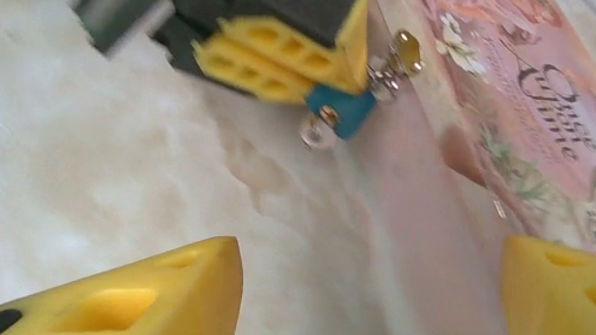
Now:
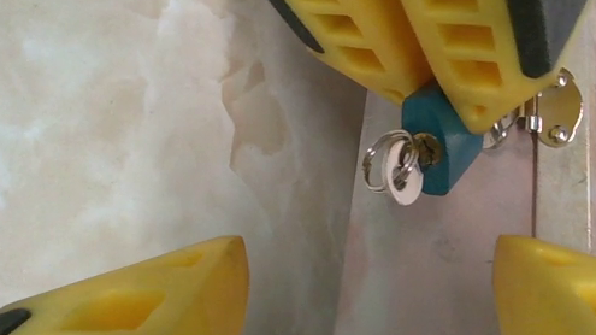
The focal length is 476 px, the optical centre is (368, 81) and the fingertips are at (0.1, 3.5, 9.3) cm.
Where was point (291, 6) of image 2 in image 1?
[224, 80]
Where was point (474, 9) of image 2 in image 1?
[280, 34]
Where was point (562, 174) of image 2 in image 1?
[427, 85]
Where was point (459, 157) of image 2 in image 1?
[359, 111]
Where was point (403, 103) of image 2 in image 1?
[306, 100]
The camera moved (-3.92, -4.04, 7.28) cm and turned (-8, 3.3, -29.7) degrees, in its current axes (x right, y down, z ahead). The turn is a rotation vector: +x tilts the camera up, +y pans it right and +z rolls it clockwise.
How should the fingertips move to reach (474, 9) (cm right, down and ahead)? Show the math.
Same point in image 1: (280, 34)
Lens distortion: small
Without the rotation = (280, 34) rotated by (8, -3.3, 29.7) degrees = (303, -79)
Parallax in x = 303 - 474 = -171 px
Pixels from centre = 303 - 368 = -65 px
Depth = (focal length * move right - pixels from centre * move ahead) / parallax = (476 * (-3.92) - (-65) * 7.28) / (-171) = (-1865.92 - (-473.2)) / (-171) = -1392.72 / (-171) = 8.1 cm
Right of the camera = (x - centre x) * depth / focal length = (474 - 368) * 8.1 / 476 = 1.8 cm
Down from the camera = (y - centre y) * depth / focal length = (9 - 81) * 8.1 / 476 = -1.2 cm
From the fingertips = (right, down, depth) - fingertips = (1.8, -1.2, 8.1) - (0.1, 3.5, 9.3) = (1.7, -4.7, -1.2) cm
Between the fingers? no
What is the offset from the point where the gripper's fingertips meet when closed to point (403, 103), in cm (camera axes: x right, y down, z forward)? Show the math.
Same point in image 1: (306, 100)
Lens distortion: small
Without the rotation = (306, 100) rotated by (8, -3.3, 29.7) degrees = (294, -5)
Parallax in x = 294 - 403 = -109 px
Pixels from centre = 294 - 368 = -74 px
Depth = (focal length * move right - pixels from centre * move ahead) / parallax = (476 * (-3.92) - (-74) * 7.28) / (-109) = (-1865.92 - (-538.72)) / (-109) = -1327.2 / (-109) = 12.2 cm
Right of the camera = (x - centre x) * depth / focal length = (403 - 368) * 12.2 / 476 = 0.9 cm
Down from the camera = (y - centre y) * depth / focal length = (103 - 81) * 12.2 / 476 = 0.6 cm
From the fingertips = (right, down, depth) - fingertips = (0.9, 0.6, 12.2) - (0.1, 3.5, 9.3) = (0.8, -2.9, 2.9) cm
Between the fingers? no
